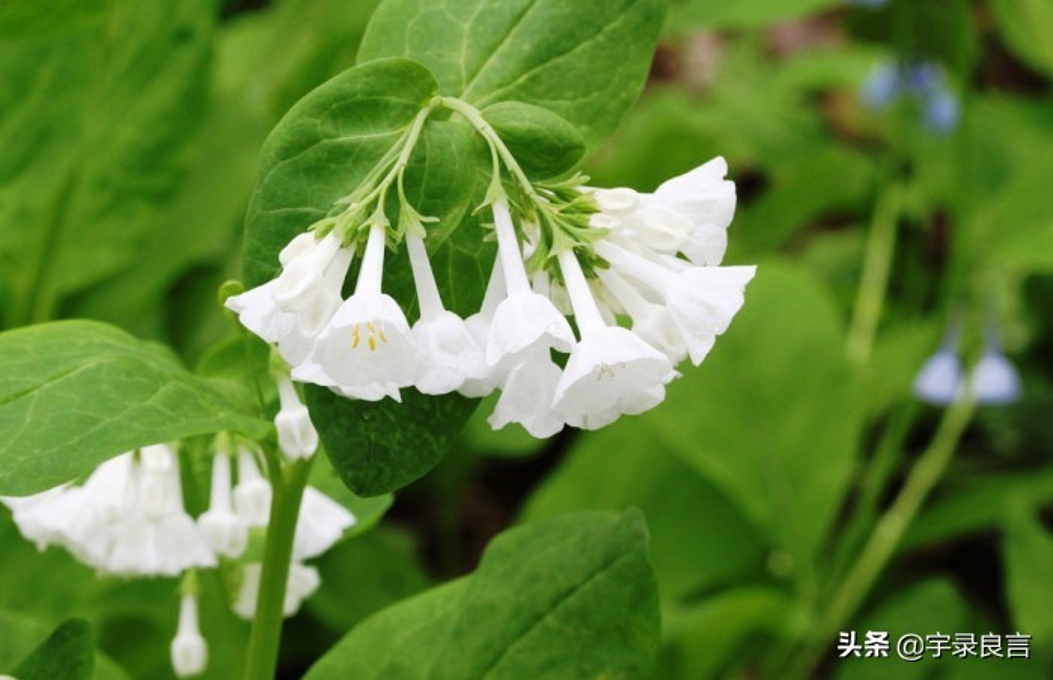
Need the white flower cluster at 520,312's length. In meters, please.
Approximately 0.069m.

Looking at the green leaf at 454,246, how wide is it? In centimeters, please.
It's about 3.5cm across.

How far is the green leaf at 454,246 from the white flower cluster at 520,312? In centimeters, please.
About 3.0cm.

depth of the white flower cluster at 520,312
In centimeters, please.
The camera is 29.2cm from the white flower cluster at 520,312.

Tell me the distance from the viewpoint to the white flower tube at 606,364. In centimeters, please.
Roughly 29.0cm from the viewpoint.

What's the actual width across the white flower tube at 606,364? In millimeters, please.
Close to 14mm.

